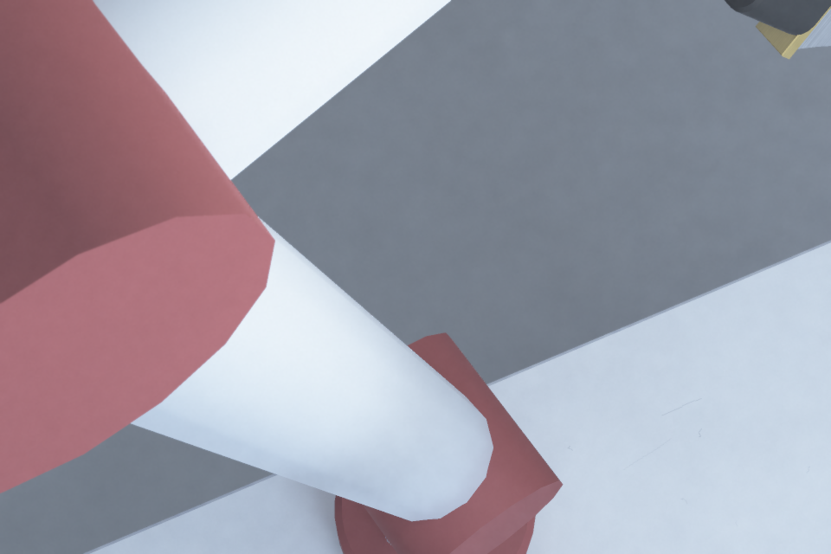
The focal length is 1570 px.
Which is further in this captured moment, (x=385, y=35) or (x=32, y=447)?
(x=385, y=35)

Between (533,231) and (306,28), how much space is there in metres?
1.474

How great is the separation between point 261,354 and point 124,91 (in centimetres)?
12.5

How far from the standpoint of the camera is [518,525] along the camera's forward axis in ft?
2.515

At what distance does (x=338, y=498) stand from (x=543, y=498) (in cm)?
14.7

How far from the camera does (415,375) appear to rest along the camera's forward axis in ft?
1.823

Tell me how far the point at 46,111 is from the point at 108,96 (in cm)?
1.3

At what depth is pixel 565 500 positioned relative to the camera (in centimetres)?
88.2

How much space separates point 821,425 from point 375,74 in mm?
1073

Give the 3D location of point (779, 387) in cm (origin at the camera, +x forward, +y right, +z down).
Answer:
(90.6, 21.0, 6.4)

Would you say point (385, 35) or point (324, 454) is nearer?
point (385, 35)

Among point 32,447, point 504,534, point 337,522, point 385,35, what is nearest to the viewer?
point 32,447

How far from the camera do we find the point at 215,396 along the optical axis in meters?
0.381

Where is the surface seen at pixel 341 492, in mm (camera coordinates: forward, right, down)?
(573, -27, 78)

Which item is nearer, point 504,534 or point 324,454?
point 324,454

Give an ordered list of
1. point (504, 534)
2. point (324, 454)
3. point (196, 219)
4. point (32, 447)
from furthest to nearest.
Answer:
point (504, 534) > point (324, 454) > point (32, 447) > point (196, 219)

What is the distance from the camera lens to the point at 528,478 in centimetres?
71.6

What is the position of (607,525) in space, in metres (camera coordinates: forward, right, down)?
(0.877, 0.107, 0.139)

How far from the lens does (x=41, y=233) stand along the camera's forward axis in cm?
24.5

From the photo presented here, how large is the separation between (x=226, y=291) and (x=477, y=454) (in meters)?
0.400

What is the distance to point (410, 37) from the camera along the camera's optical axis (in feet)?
6.231

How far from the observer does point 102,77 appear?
10.61 inches

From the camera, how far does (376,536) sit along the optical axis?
84.0 centimetres
